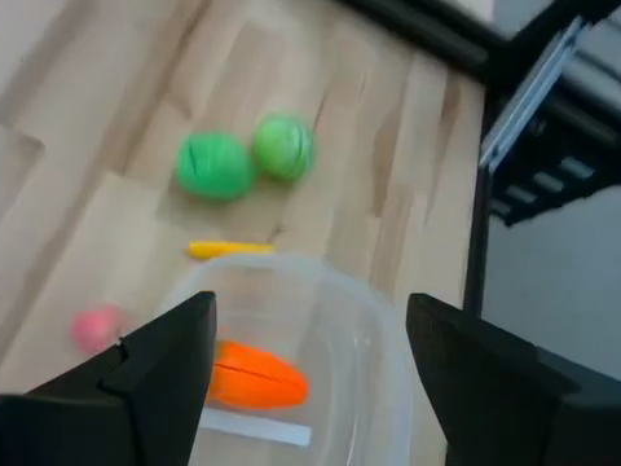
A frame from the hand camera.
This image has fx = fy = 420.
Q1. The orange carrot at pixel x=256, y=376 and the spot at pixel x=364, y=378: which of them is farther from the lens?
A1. The spot at pixel x=364, y=378

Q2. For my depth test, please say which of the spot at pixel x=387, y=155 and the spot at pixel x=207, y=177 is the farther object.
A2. The spot at pixel x=387, y=155

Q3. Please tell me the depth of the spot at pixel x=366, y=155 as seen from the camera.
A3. 39.5 cm

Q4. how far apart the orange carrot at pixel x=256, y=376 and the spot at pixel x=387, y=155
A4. 24.6 cm

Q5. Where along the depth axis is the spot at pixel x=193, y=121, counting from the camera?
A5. 33.3 cm

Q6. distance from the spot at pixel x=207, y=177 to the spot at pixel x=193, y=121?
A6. 7.6 cm

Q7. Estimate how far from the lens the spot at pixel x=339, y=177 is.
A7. 37.4 cm

